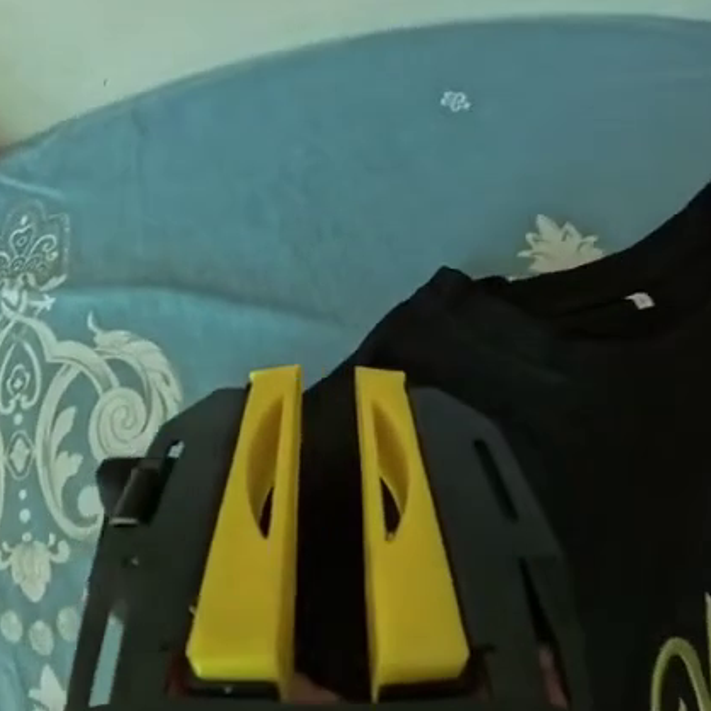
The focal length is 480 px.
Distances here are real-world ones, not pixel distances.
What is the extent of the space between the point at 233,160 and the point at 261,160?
2.3 centimetres

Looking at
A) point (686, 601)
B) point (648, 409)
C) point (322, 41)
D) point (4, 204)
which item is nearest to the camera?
point (686, 601)

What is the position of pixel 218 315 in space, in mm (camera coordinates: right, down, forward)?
(-87, -26, 297)

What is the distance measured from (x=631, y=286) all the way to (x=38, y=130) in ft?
1.858

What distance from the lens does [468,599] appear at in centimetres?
6.8

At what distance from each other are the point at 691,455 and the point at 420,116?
0.315 metres

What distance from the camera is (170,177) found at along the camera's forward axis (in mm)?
355

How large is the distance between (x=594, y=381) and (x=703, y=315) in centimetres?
10.2

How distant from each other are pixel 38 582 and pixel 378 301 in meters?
0.273

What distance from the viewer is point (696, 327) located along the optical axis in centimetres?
26.8

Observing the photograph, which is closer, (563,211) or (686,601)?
(686,601)

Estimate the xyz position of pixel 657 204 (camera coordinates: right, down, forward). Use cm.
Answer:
(23.3, -11.9, 32.0)

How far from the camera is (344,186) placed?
0.336m

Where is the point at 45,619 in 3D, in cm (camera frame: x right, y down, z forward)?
(-18.4, 15.5, 21.8)

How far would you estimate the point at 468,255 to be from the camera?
1.000 feet

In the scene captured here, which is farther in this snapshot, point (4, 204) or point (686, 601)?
point (4, 204)

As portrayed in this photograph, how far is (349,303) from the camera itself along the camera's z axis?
0.294 metres

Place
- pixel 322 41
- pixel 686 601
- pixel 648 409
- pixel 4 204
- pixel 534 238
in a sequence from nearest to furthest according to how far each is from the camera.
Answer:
pixel 686 601 → pixel 648 409 → pixel 534 238 → pixel 4 204 → pixel 322 41

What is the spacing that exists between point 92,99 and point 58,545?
0.425 m

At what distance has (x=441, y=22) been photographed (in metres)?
0.437

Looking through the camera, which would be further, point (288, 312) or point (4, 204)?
point (4, 204)

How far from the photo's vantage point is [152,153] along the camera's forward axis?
0.371 meters

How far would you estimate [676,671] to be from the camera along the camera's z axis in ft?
0.598
